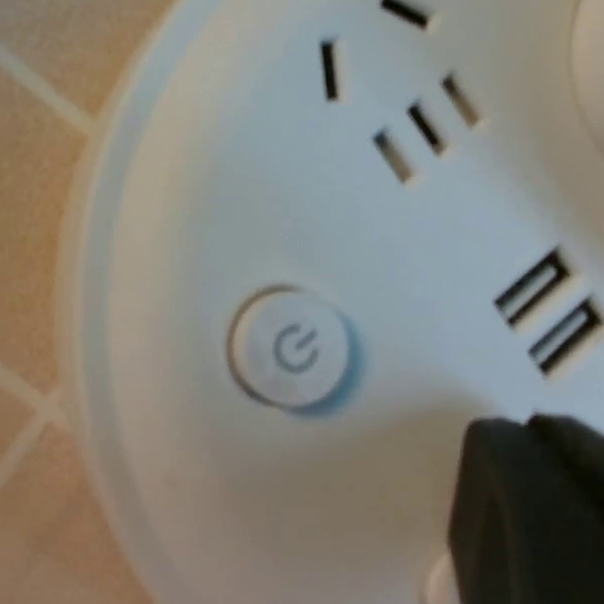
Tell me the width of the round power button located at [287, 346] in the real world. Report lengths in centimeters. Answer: Approximately 1.6 centimetres.
